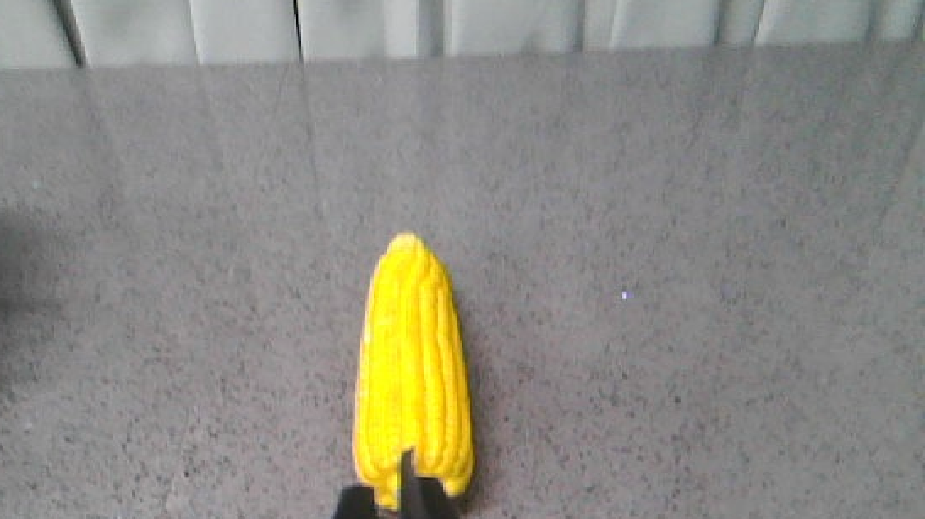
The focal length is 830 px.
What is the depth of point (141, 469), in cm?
39.0
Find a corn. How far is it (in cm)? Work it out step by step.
Location: (411, 404)
Endpoints: (359, 371), (464, 371)
Apparent span = 464 − 359 = 105 px
Real span ≈ 4.8 cm
Distance = focal length × real span ÷ apparent span = 830 × 4.8 ÷ 105 = 37.9 cm
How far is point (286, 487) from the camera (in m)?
0.38
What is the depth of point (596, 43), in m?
0.72
